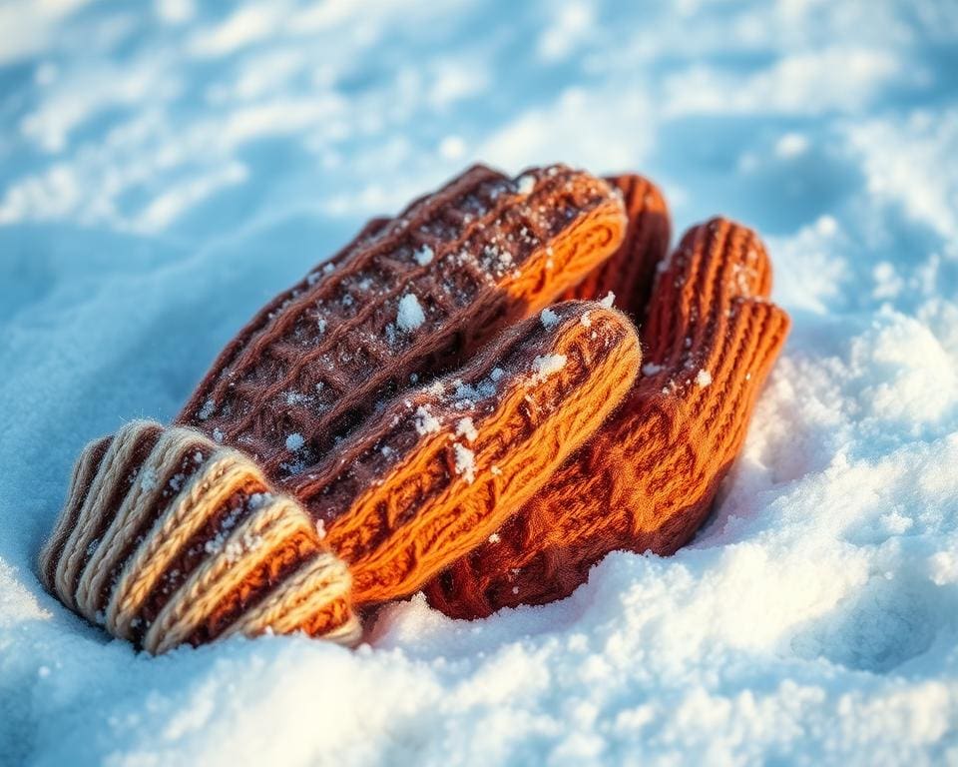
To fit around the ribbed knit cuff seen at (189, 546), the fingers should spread 10 centimeters.
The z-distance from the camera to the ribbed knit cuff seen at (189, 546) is 45 centimeters.
